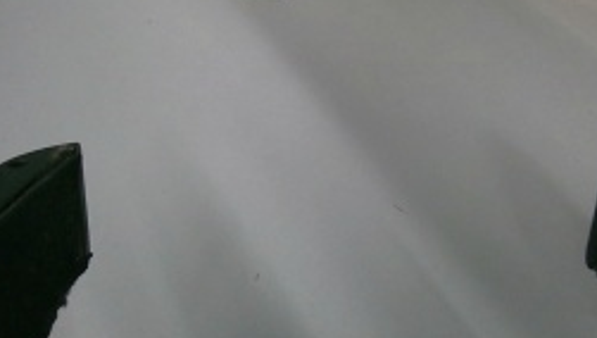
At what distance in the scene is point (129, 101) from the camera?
0.17m

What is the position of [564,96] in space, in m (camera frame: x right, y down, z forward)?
(0.084, -0.023, 0.164)

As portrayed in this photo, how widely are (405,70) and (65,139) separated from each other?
0.12 m

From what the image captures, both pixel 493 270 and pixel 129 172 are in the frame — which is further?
pixel 129 172

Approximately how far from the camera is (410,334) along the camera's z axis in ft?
0.44

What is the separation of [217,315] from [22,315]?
70 mm

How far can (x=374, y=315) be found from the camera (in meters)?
0.14

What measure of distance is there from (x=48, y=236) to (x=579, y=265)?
5.01 inches

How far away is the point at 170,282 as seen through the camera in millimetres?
143

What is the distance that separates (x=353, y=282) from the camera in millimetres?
140

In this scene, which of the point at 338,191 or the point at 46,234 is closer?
the point at 46,234

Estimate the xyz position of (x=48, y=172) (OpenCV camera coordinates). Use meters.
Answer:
(-0.038, 0.000, 0.077)

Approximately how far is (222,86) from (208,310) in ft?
0.24

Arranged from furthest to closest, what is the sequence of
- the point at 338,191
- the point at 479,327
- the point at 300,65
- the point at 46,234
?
the point at 300,65 → the point at 338,191 → the point at 479,327 → the point at 46,234

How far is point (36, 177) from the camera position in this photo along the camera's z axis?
75 millimetres

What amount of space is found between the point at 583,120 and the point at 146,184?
135 mm

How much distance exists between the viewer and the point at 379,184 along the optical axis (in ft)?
0.50

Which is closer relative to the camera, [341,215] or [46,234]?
[46,234]

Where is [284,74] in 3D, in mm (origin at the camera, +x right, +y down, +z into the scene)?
(-5, -32, 175)

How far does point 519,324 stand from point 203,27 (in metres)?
0.14

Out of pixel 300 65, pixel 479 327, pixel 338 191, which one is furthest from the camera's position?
pixel 300 65

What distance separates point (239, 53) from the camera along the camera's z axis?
0.18 meters

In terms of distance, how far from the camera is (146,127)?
0.552 ft
